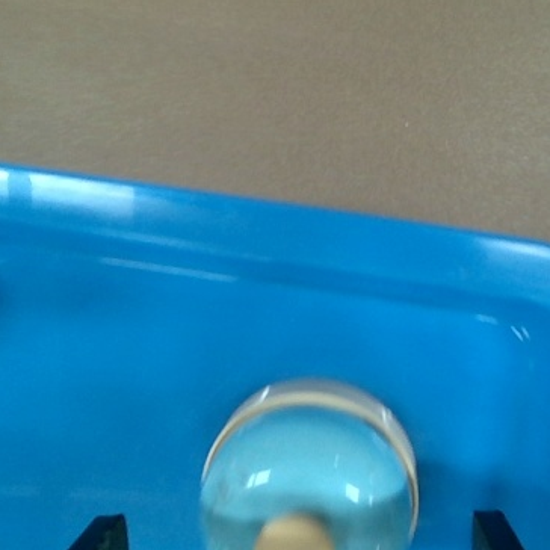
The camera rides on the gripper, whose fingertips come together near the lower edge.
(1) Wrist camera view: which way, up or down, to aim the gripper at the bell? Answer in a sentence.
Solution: It's up.
